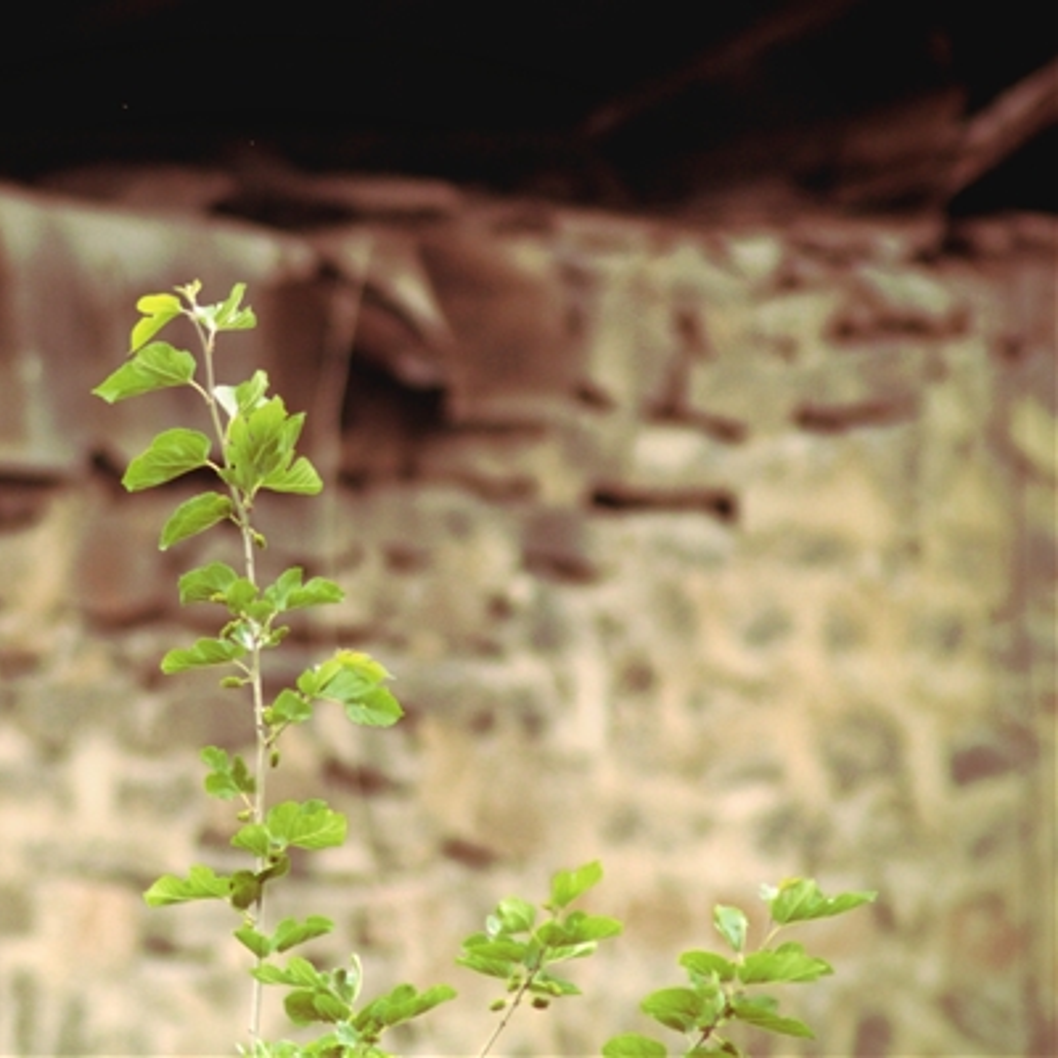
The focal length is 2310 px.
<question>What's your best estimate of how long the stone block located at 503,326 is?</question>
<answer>0.29 metres</answer>
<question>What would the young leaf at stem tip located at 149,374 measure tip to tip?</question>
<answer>0.06 metres</answer>
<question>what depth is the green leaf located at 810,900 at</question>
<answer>1.36 metres</answer>
